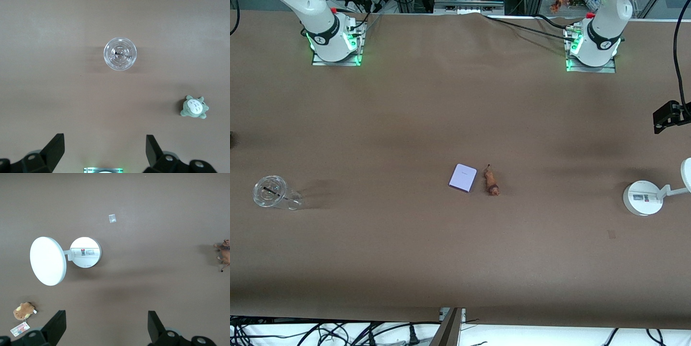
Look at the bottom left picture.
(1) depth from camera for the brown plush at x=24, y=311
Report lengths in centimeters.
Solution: 59 cm.
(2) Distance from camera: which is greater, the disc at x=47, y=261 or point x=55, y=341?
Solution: The disc at x=47, y=261.
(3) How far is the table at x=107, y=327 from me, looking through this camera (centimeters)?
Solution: 60 cm.
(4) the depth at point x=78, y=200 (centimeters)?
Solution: 54 cm.
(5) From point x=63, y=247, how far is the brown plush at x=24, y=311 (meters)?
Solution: 0.33 m.
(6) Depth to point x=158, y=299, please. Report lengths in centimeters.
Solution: 57 cm.
